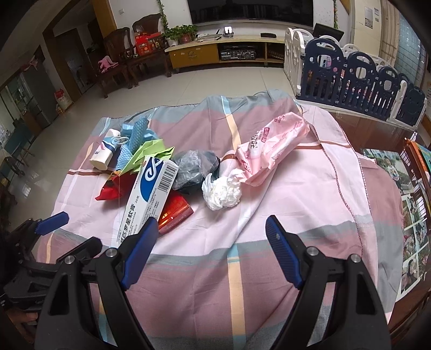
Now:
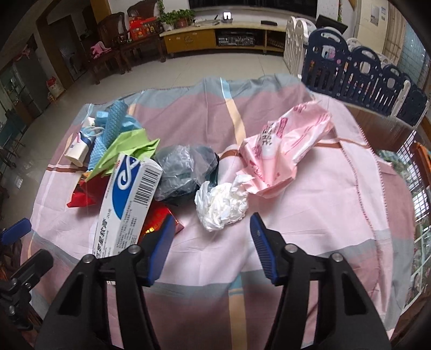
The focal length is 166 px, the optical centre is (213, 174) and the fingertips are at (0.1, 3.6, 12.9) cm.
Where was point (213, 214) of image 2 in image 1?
[214, 197]
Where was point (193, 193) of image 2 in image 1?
[200, 184]
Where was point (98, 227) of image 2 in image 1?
[126, 211]
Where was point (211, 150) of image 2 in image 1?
[213, 154]
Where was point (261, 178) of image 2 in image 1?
[250, 172]
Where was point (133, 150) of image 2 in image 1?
[155, 154]
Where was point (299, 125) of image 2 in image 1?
[280, 132]
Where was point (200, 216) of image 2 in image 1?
[205, 197]
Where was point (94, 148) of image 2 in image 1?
[121, 153]
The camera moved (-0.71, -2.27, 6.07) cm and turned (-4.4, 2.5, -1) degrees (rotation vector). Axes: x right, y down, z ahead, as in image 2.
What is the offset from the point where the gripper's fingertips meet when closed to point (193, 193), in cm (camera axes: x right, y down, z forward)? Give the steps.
Match in image 1: (200, 184)
Lens distortion: small
Without the rotation = (200, 184) rotated by (4.4, -2.5, 1) degrees = (193, 171)
Shift in y = 171 - 193 = -22 px
Pixels from centre = 171 - 174 = -3 px
Depth = (focal length * move down - pixels from centre * move ahead) / shift = (166 * (-2.27) - (-3) * 6.07) / (-22) = (-376.82 - (-18.21)) / (-22) = -358.61 / (-22) = 16.3 cm
Right of the camera = (x - centre x) * depth / focal length = (193 - 213) * 16.3 / 166 = -2.0 cm
Down from the camera = (y - centre y) * depth / focal length = (193 - 174) * 16.3 / 166 = 1.9 cm
From the fingertips = (right, down, depth) - fingertips = (-2.0, 1.9, 16.3) - (0.1, 3.6, 12.9) = (-2.1, -1.7, 3.4) cm
Between the fingers? no
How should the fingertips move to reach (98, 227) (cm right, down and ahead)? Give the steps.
Match in image 1: (126, 211)
Lens distortion: too large to triangulate
Estimated depth: about 13.8 cm
Right of the camera: about -12.1 cm
Down from the camera: about 5.5 cm
From the fingertips = (right, down, depth) - fingertips = (-12.1, 5.5, 13.8) - (0.1, 3.6, 12.9) = (-12.2, 1.9, 0.9) cm
Between the fingers? no
